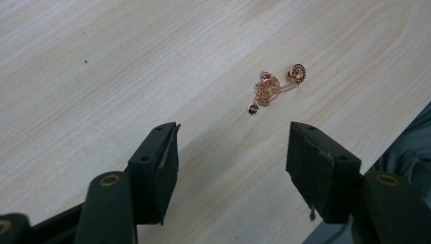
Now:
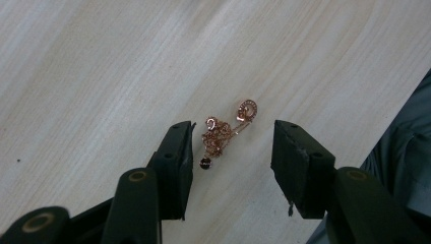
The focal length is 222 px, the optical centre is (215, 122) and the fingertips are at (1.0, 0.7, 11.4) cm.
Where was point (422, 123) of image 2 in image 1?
[425, 152]
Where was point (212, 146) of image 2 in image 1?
[262, 95]
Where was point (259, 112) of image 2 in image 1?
[306, 79]
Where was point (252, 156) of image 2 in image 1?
[295, 114]
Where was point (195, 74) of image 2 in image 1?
[259, 35]
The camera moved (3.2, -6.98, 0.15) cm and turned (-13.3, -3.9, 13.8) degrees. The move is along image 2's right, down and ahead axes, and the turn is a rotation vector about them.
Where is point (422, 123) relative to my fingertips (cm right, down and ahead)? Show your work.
Match in image 1: (425, 152)
Lens distortion: small
Without the rotation = (425, 152) rotated by (13.3, 3.9, -13.8) degrees = (456, 43)
Shift in y = 43 - 123 = -80 px
Pixels from centre = 43 - 122 = -79 px
Depth = (focal length * move down - pixels from centre * move ahead) / shift = (222 * (-6.98) - (-79) * 0.15) / (-80) = (-1549.56 - (-11.85)) / (-80) = -1537.71 / (-80) = 19.2 cm
Right of the camera ≈ 18.1 cm
Down from the camera ≈ 0.1 cm
From the fingertips = (right, down, depth) - fingertips = (18.1, 0.1, 19.2) - (1.0, 0.7, 11.4) = (17.1, -0.6, 7.8) cm
Would closing now pinch that exact spot? no
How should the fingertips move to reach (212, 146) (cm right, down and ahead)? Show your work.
Match in image 1: (262, 95)
Lens distortion: small
Without the rotation = (262, 95) rotated by (13.3, 3.9, -13.8) degrees = (267, 26)
Shift in y = 26 - 146 = -120 px
Pixels from centre = 26 - 122 = -96 px
Depth = (focal length * move down - pixels from centre * move ahead) / shift = (222 * (-6.98) - (-96) * 0.15) / (-120) = (-1549.56 - (-14.4)) / (-120) = -1535.16 / (-120) = 12.8 cm
Right of the camera = (x - centre x) * depth / focal length = (212 - 215) * 12.8 / 222 = -0.2 cm
Down from the camera = (y - centre y) * depth / focal length = (146 - 122) * 12.8 / 222 = 1.4 cm
From the fingertips = (right, down, depth) - fingertips = (-0.2, 1.4, 12.8) - (1.0, 0.7, 11.4) = (-1.2, 0.7, 1.4) cm
Would closing now pinch that exact spot? maybe
